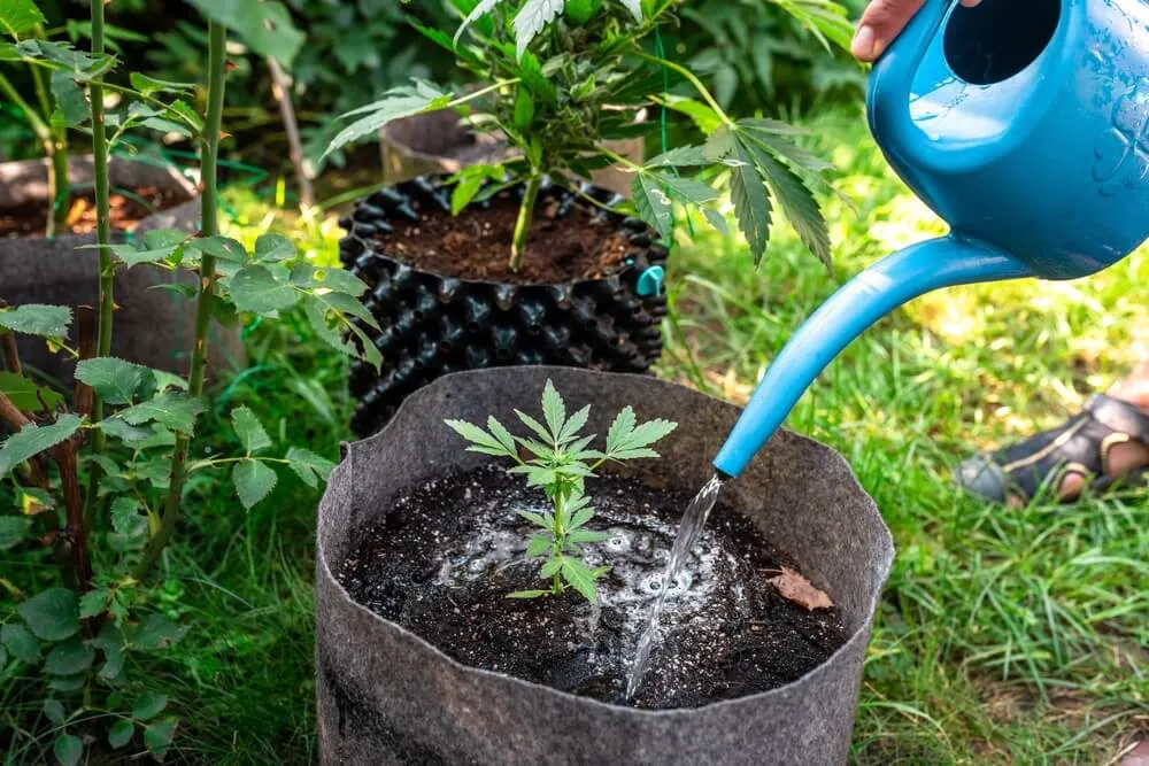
The textured black container near (490, 309) or the watering can spout, which one's closer?
=> The watering can spout
Determine whether the young cannabis plant near (564, 481) is narrower than 20 centimeters.
=> Yep
Depth reading at the young cannabis plant near (564, 481)? (Unit: cm)
=> 107.8 centimeters
